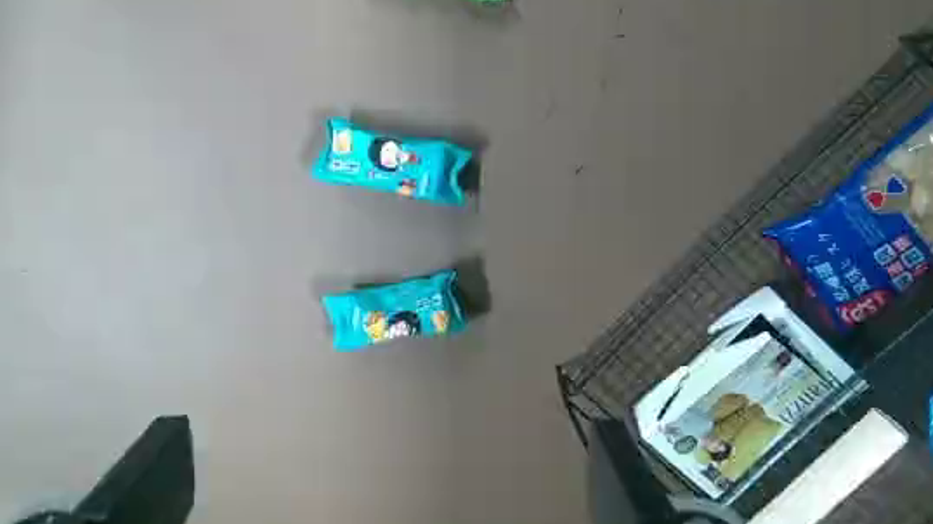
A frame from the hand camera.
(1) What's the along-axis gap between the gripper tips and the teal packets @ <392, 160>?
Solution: roughly 16.3 in
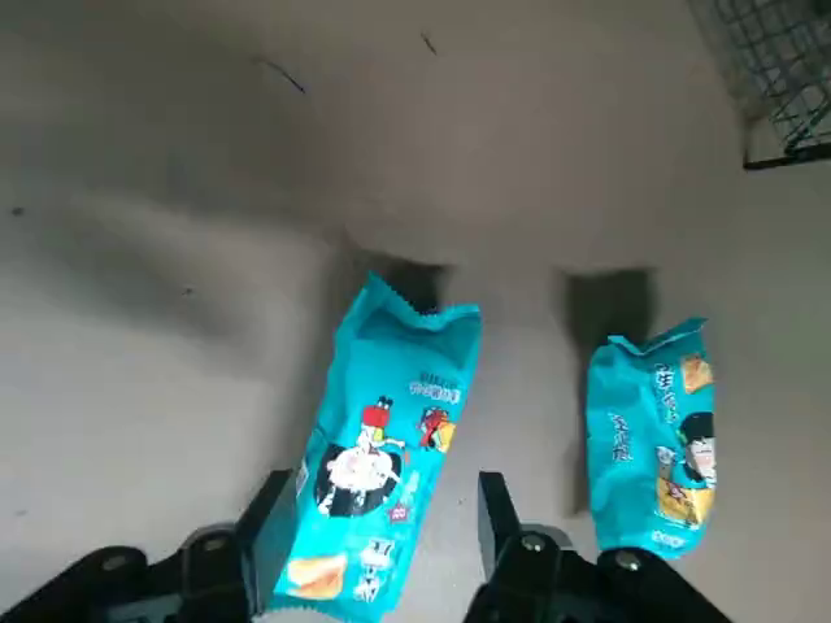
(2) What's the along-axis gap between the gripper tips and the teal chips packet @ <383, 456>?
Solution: roughly 0.5 in
